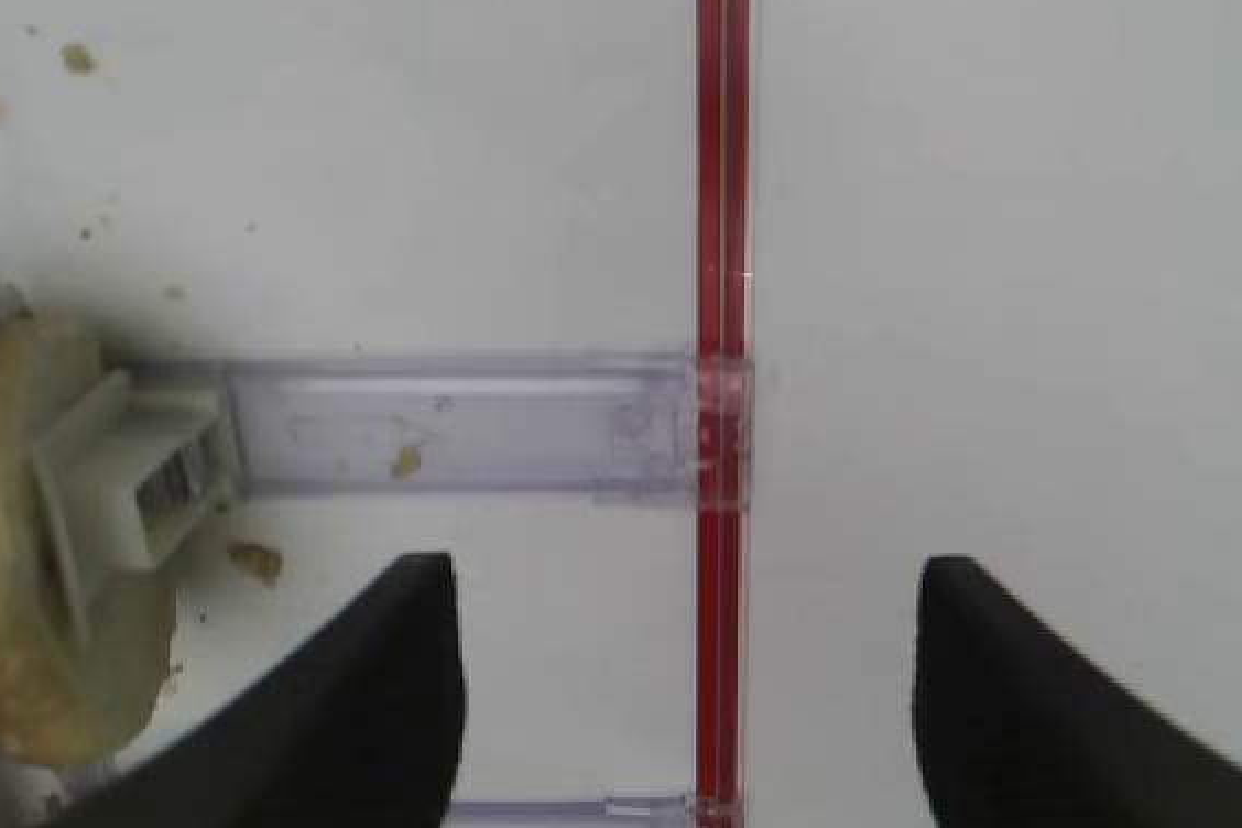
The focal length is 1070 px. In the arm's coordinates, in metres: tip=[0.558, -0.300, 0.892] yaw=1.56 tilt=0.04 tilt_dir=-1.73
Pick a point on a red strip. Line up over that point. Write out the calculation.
Red strip: pixel (725, 179)
Spot straight below the gripper: (710, 289)
Offset right in the picture ≈ 0.003 m
Offset up in the picture ≈ 0.024 m
Picture right, in the arm's axes = (cos(yaw), sin(yaw)) = (cos(1.56), sin(1.56)) = (0.011, 1.000)
Picture up, in the arm's axes = (-sin(yaw), cos(yaw)) = (-1.000, 0.011)
Move = offset right × picture right + offset up × picture up = 0.003 × (0.011, 1.000) + 0.024 × (-1.000, 0.011) = (-0.024, 0.003) m
New position = tip + move = (0.558, -0.300) + (-0.024, 0.003) = (0.534, -0.297) m
Length of the move = √((-0.024)² + 0.003²) = 0.024 m
Lined up before moving (within 0.02 m)? 0.024 ≥ 0.02, so no
